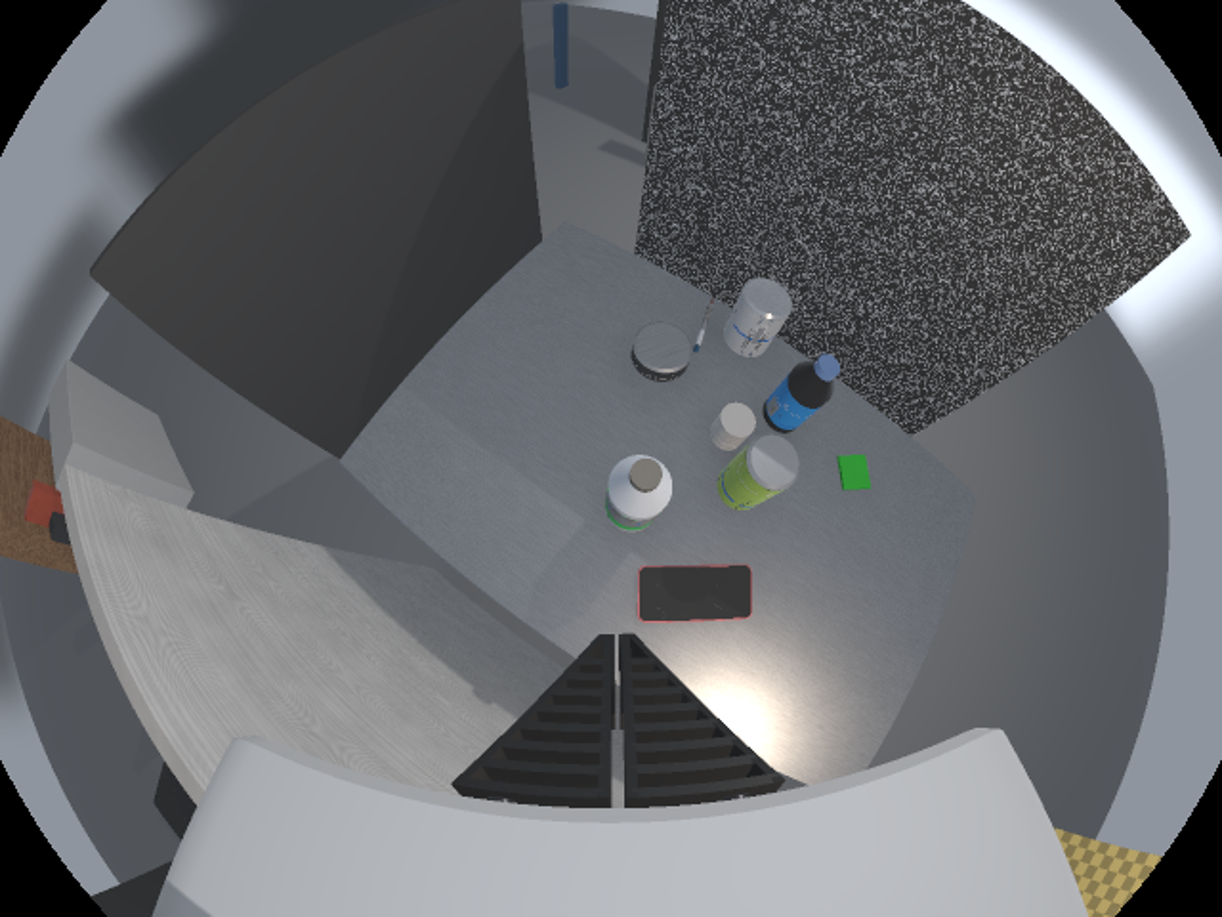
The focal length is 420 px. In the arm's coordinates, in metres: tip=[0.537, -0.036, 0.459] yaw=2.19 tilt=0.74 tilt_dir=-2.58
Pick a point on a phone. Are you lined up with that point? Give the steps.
Phone: pixel (694, 593)
Spot straight below the gripper: (596, 599)
Gap right in the image ≈ 0.120 m
Gap up in the image ≈ 0.005 m
Image right, in the arm's axes = (cos(yaw), sin(yaw)) = (cos(2.19), sin(2.19)) = (-0.580, 0.814)
Image up, in the arm's axes = (-sin(yaw), cos(yaw)) = (-0.814, -0.580)
Move = gap right * image right + gap up * image up = 0.120 * (-0.580, 0.814) + 0.005 * (-0.814, -0.580) = (-0.074, 0.095) m
Goal = tip + move = (0.537, -0.036) + (-0.074, 0.095) = (0.463, 0.059) m
Length of the move = sqrt((-0.074)^2 + 0.095^2) = 0.120 m
Lined up (within 0.02 m)? 0.120 >= 0.02, so no
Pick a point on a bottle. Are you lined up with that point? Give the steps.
Bottle: pixel (636, 491)
Spot straight below the gripper: (596, 599)
Gap right in the image ≈ 0.037 m
Gap up in the image ≈ 0.105 m
Image right, in the arm's axes = (cos(yaw), sin(yaw)) = (cos(2.19), sin(2.19)) = (-0.580, 0.814)
Image up, in the arm's axes = (-sin(yaw), cos(yaw)) = (-0.814, -0.580)
Move = gap right * image right + gap up * image up = 0.037 * (-0.580, 0.814) + 0.105 * (-0.814, -0.580) = (-0.107, -0.031) m
Goal = tip + move = (0.537, -0.036) + (-0.107, -0.031) = (0.430, -0.067) m
Length of the move = sqrt((-0.107)^2 + (-0.031)^2) = 0.111 m
Lined up (within 0.02 m)? 0.111 >= 0.02, so no
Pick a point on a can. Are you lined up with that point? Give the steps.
Can: pixel (758, 472)
Spot straight below the gripper: (596, 599)
Gap right in the image ≈ 0.170 m
Gap up in the image ≈ 0.128 m
Image right, in the arm's axes = (cos(yaw), sin(yaw)) = (cos(2.19), sin(2.19)) = (-0.580, 0.814)
Image up, in the arm's axes = (-sin(yaw), cos(yaw)) = (-0.814, -0.580)
Move = gap right * image right + gap up * image up = 0.170 * (-0.580, 0.814) + 0.128 * (-0.814, -0.580) = (-0.203, 0.064) m
Goal = tip + move = (0.537, -0.036) + (-0.203, 0.064) = (0.334, 0.028) m
Length of the move = sqrt((-0.203)^2 + 0.064^2) = 0.213 m
Lined up (within 0.02 m)? 0.213 >= 0.02, so no
